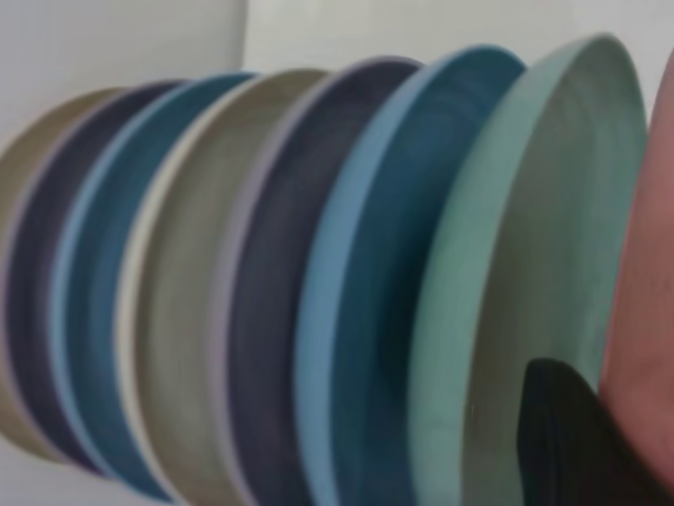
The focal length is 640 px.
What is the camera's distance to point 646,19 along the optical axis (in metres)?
0.228
